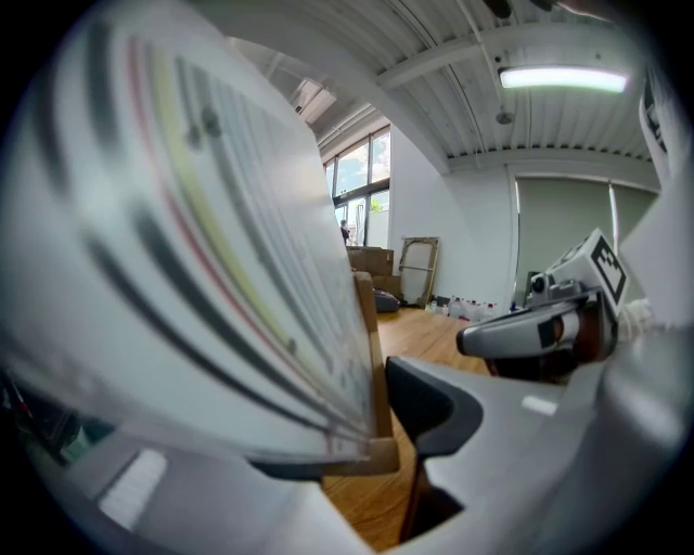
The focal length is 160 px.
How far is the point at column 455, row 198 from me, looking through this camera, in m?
2.355 m
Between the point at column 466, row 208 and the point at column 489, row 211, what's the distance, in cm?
37.4 cm
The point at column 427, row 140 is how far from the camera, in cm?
172.0 cm
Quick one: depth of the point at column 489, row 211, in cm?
200.1 cm
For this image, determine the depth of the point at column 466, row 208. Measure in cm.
224.8 cm
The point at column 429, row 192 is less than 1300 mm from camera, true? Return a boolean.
False
